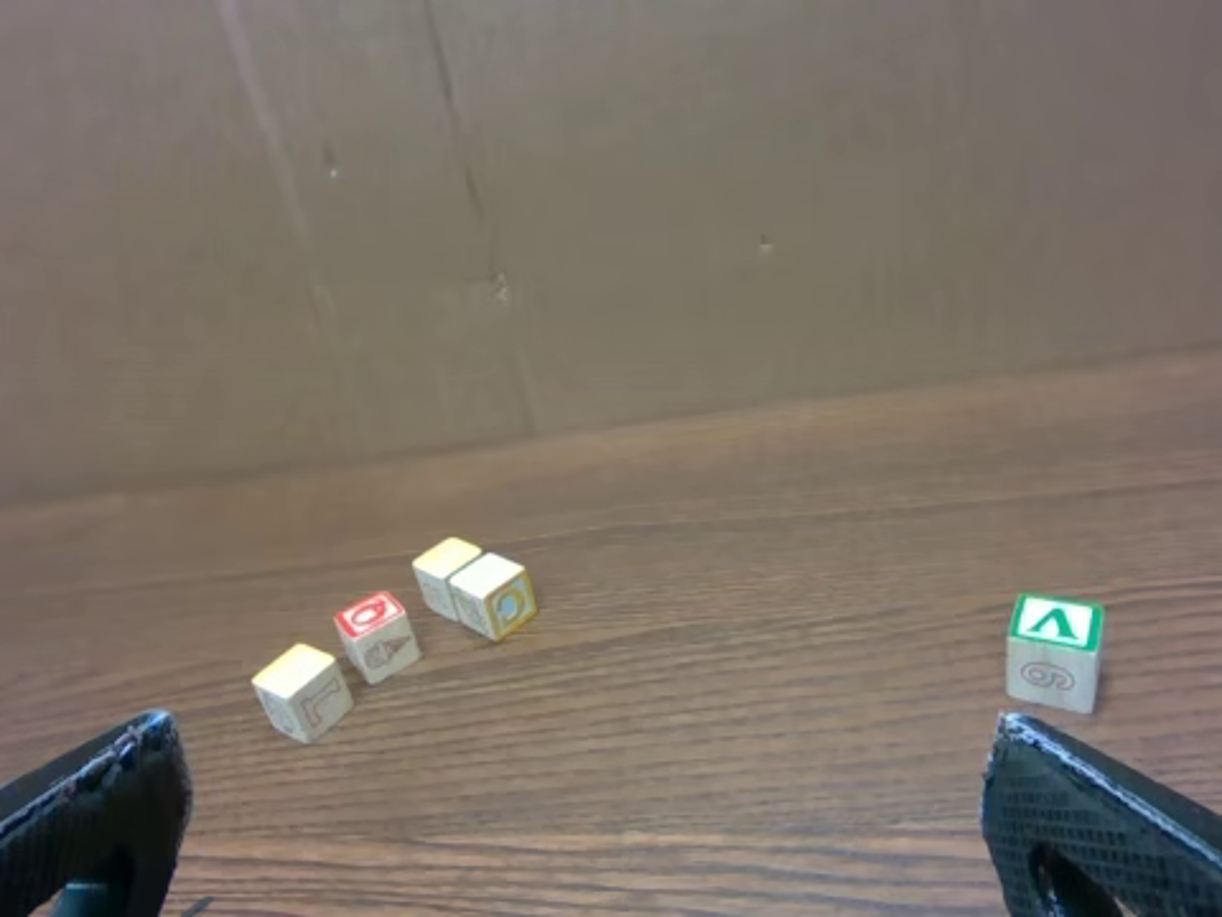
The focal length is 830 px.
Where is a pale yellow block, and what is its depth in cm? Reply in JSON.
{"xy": [439, 564], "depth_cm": 45.4}
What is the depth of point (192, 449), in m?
0.73
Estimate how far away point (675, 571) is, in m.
0.45
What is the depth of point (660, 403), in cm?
63.6
